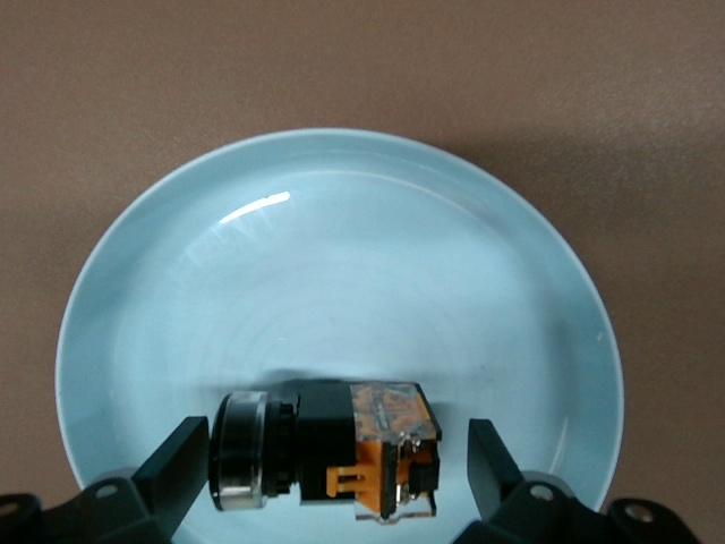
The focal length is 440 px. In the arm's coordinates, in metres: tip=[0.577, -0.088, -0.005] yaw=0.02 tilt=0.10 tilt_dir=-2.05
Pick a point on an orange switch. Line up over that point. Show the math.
Orange switch: at (340, 448)
Going straight down, the gripper lands at: (338, 442)
Offset right in the image ≈ 0.005 m
Offset up in the image ≈ 0.020 m
Image right, in the arm's axes = (cos(yaw), sin(yaw)) = (cos(0.02), sin(0.02)) = (1.000, 0.020)
Image up, in the arm's axes = (-sin(yaw), cos(yaw)) = (-0.020, 1.000)
Move = offset right * image right + offset up * image up = 0.005 * (1.000, 0.020) + 0.020 * (-0.020, 1.000) = (0.005, 0.020) m
New position = tip + move = (0.577, -0.088) + (0.005, 0.020) = (0.582, -0.068) m
Length of the move = sqrt(0.005^2 + 0.020^2) = 0.021 m
Lined up before the move (within 0.02 m)? 0.021 >= 0.02, so no
